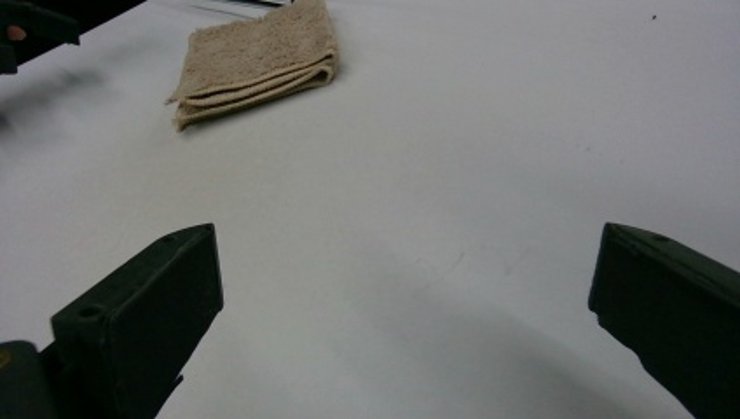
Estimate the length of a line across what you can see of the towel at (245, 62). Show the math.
Real span ≈ 12.7 cm
Edges: (180, 83), (333, 35)
Span in pixels = √((333 − 180)² + (83 − 35)²) = 160 px
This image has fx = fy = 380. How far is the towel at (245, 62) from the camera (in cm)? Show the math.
Depth = focal length × real span ÷ span in pixels = 380 × 12.7 ÷ 160 = 30.2 cm
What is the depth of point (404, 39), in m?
0.286
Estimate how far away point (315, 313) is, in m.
0.156
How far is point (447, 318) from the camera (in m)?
0.141
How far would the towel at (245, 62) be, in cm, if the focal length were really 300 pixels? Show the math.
Depth = focal length × real span ÷ span in pixels = 300 × 12.7 ÷ 160 = 23.8 cm
